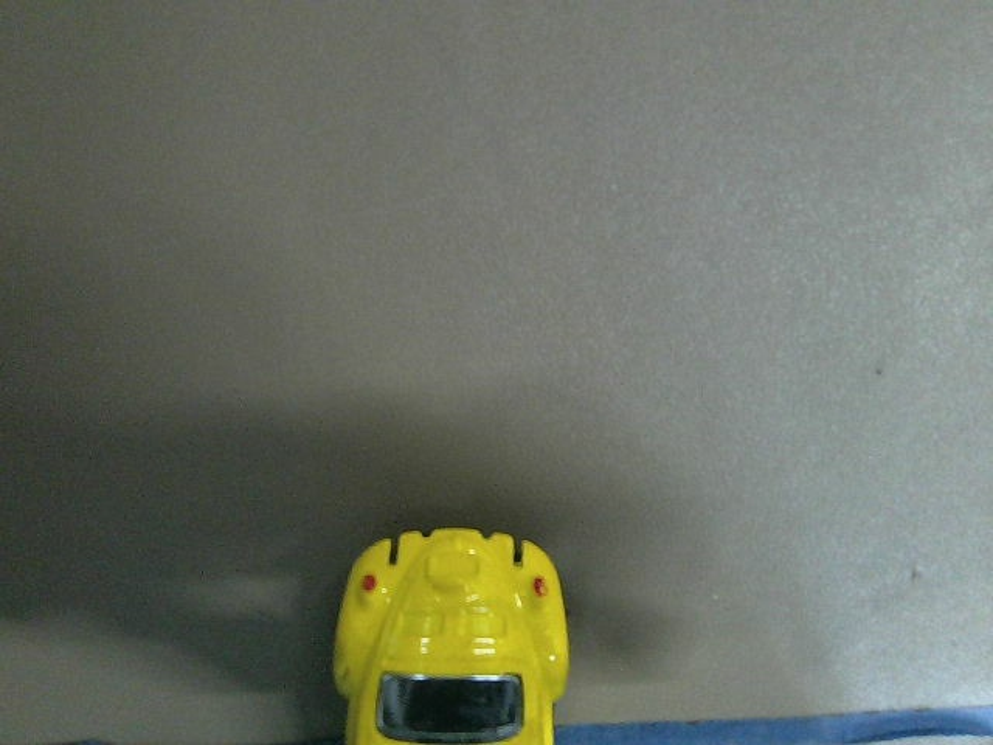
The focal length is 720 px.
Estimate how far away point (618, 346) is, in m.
0.140
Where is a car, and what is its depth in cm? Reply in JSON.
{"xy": [450, 635], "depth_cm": 13.2}
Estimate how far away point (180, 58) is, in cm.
12.0
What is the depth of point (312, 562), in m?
0.155
